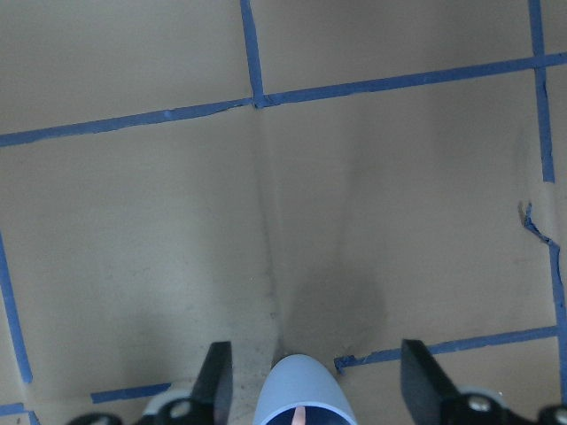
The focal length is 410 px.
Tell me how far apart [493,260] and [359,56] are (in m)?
0.214

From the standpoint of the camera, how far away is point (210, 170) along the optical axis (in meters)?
0.354

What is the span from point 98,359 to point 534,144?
1.411 feet

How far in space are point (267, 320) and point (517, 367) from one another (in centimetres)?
23.2

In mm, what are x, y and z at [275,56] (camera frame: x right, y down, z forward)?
(-11, -130, 347)

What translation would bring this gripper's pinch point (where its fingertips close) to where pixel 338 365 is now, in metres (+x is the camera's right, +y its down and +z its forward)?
(0.034, 0.080, 0.210)

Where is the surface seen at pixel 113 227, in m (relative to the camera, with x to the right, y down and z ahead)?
(-0.153, 0.015, 0.358)

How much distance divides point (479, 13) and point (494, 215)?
0.568ft

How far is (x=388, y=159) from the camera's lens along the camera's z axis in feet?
1.164

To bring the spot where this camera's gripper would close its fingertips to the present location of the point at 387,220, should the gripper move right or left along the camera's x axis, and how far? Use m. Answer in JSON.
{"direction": "right", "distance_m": 0.076}

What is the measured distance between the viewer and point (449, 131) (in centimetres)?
35.3

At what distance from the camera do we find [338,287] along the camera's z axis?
0.364 meters

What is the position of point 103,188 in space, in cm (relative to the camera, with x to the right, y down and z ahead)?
(-16.1, -1.9, 35.5)

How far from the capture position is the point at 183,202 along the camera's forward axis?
1.170ft

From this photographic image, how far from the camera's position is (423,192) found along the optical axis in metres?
0.357

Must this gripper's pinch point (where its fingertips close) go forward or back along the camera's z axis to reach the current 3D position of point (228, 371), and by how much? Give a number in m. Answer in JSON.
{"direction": "back", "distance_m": 0.021}

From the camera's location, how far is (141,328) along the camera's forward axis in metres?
0.366

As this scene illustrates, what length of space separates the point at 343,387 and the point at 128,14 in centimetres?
37.5

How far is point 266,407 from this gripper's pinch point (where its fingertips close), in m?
0.141

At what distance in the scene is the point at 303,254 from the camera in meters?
0.361

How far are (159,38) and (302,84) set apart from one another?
127mm

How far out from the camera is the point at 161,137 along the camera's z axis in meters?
0.352
